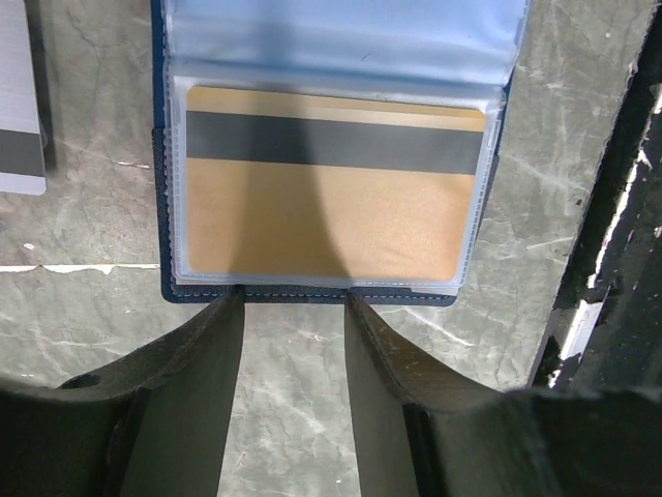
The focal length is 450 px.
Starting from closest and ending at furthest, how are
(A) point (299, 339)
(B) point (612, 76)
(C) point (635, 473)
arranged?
(C) point (635, 473)
(B) point (612, 76)
(A) point (299, 339)

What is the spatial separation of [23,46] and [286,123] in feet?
0.23

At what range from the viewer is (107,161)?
5.30 inches

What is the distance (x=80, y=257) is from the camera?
0.15 m

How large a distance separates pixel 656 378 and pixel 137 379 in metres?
0.23

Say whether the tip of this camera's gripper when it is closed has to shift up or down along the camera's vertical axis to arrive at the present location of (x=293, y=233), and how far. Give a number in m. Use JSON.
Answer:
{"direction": "up", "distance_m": 0.023}

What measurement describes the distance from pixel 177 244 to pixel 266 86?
0.179 ft

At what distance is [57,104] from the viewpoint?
126mm

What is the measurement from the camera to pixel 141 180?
0.14 metres

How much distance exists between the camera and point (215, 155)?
0.410ft

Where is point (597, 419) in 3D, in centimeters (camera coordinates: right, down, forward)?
(1.9, 1.2, 3.3)

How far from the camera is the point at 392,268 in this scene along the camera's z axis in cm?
14.7

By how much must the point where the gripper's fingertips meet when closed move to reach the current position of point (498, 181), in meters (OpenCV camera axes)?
(0.069, -0.041, 0.005)

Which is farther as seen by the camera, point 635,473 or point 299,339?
point 299,339

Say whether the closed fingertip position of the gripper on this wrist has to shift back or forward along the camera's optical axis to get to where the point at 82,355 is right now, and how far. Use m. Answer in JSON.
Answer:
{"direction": "forward", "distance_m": 0.019}

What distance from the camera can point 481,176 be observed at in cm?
13.9

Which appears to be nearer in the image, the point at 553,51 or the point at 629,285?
the point at 553,51

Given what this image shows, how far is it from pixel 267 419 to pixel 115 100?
14.0 centimetres

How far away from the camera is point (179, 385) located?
0.07m

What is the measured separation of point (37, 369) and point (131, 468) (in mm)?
144

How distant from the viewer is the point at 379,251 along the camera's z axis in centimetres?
14.4

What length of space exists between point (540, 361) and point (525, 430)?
185 millimetres

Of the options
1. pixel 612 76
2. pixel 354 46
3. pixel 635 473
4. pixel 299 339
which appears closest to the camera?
pixel 635 473

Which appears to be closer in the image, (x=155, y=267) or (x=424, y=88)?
(x=424, y=88)

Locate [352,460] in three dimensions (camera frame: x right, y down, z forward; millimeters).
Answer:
(10, 101, 213)

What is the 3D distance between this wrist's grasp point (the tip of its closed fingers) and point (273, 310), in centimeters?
2.2

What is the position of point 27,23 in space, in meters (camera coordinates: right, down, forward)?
(-0.077, -0.057, 0.109)
